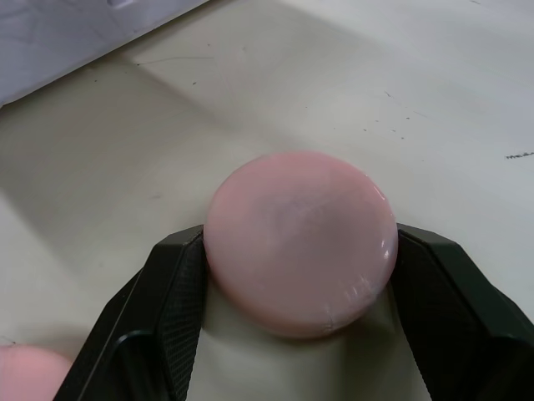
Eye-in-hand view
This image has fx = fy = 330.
The round pink makeup sponge at (299, 242) is at a depth of 8.2 cm.
In reality, the round pink makeup sponge at (299, 242) is 4.9 cm wide.
